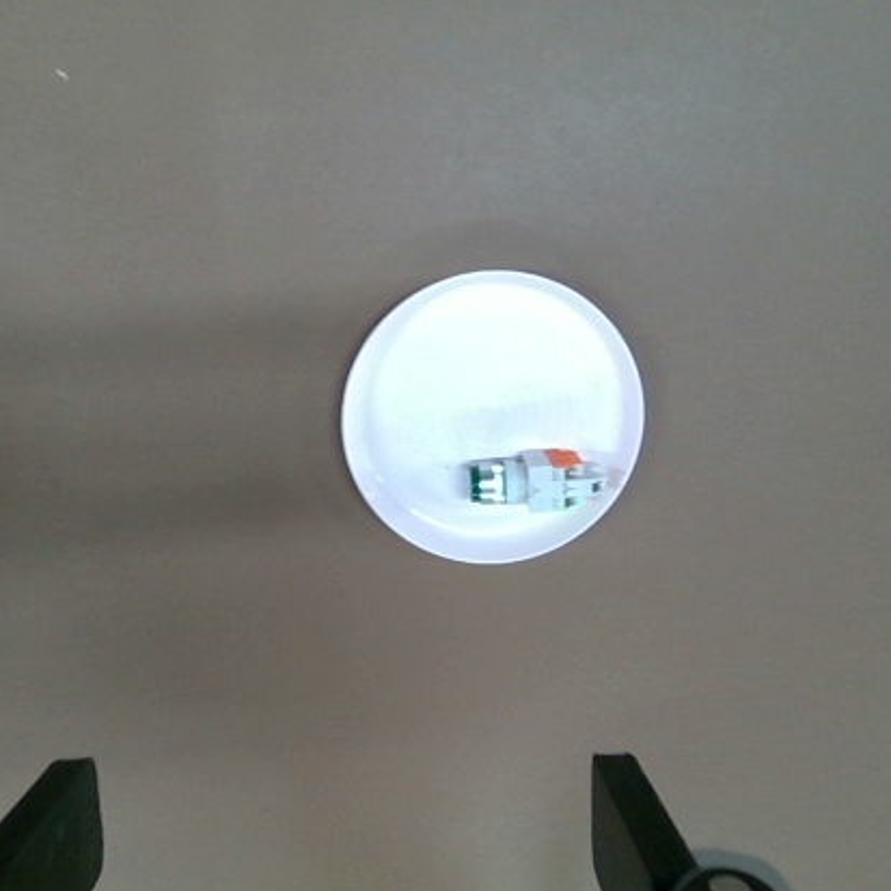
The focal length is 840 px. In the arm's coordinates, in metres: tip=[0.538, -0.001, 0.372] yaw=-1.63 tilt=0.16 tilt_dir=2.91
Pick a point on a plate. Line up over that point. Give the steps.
Plate: at (495, 365)
Where the gripper would land: (394, 401)
Gap right in the picture ≈ 0.062 m
Gap up in the picture ≈ 0.023 m
Picture right, in the arm's axes = (cos(yaw), sin(yaw)) = (cos(-1.63), sin(-1.63)) = (-0.059, -0.998)
Picture up, in the arm's axes = (-sin(yaw), cos(yaw)) = (0.998, -0.059)
Move = gap right × picture right + gap up × picture up = 0.062 × (-0.059, -0.998) + 0.023 × (0.998, -0.059) = (0.019, -0.063) m
Target = tip + move = (0.538, -0.001) + (0.019, -0.063) = (0.557, -0.064) m
Length of the move = √(0.019² + (-0.063)²) = 0.066 m
Already lined up (within 0.02 m)? 0.066 ≥ 0.02, so no
